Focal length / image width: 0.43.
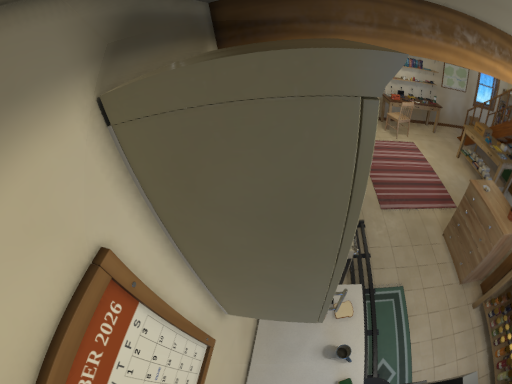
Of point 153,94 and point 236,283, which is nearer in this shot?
point 153,94

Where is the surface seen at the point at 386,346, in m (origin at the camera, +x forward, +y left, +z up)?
(1.449, -1.231, -1.457)

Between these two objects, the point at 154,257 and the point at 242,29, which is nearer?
the point at 154,257

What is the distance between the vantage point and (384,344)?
4.827 feet

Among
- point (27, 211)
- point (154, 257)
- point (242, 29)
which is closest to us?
point (27, 211)

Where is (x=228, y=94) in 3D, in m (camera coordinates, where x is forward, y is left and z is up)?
(0.196, 0.026, 0.094)

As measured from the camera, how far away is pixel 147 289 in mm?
295

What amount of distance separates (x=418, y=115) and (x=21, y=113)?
673.0cm

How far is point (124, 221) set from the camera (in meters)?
0.285

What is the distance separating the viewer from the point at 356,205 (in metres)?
0.260

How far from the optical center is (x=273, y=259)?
371 mm

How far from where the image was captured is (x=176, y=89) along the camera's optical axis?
0.199 metres

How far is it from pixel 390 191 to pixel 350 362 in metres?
2.853

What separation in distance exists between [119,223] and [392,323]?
2.399 metres

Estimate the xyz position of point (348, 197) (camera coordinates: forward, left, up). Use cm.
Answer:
(25.2, -11.3, -0.7)

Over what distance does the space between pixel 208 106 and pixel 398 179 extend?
12.603ft

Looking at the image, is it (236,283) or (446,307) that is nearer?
(236,283)

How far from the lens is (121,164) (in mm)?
279

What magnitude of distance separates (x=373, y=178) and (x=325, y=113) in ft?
11.887

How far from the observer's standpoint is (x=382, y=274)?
205.4cm

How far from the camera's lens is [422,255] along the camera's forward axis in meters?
2.077

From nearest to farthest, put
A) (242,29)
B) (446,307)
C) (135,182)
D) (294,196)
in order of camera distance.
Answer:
(294,196) < (135,182) < (242,29) < (446,307)

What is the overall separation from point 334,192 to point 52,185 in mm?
328
